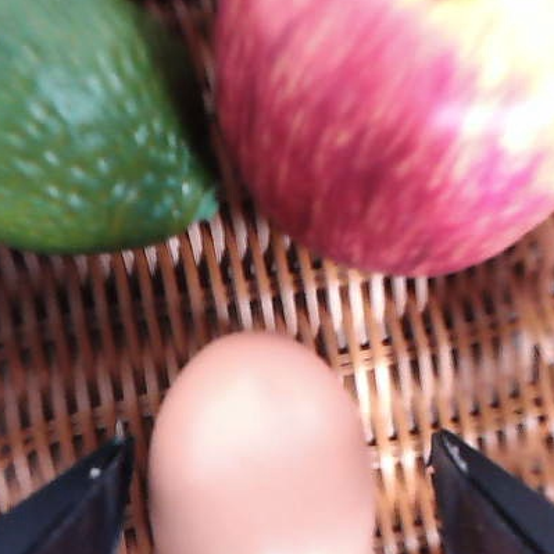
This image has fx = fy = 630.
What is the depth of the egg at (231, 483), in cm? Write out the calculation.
Actual size ~ 4.1 cm
Edge pixels: (149, 483), (372, 483)
Size in the image = 372 - 149 = 223 px
Depth = focal length * actual size / size in the image = 630 * 4.1 / 223 = 11.6 cm
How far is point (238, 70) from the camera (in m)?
0.09
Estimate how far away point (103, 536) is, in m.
0.11
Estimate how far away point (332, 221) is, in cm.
9.9
